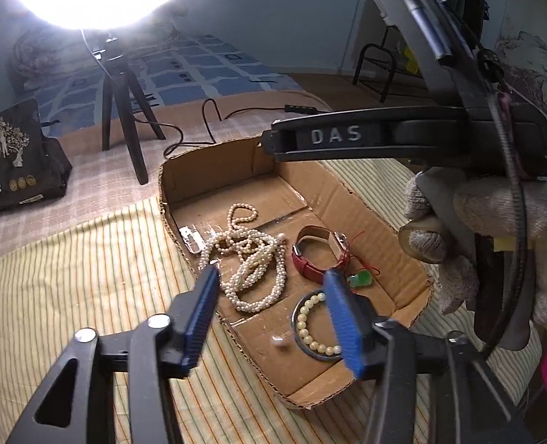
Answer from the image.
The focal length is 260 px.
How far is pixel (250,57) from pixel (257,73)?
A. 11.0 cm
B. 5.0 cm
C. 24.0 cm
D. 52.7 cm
C.
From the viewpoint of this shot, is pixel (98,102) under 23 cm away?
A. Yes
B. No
B.
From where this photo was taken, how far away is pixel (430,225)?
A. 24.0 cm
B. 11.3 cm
B.
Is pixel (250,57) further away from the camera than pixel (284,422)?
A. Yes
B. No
A.
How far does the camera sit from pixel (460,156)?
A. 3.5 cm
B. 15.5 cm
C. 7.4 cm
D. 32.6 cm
C.
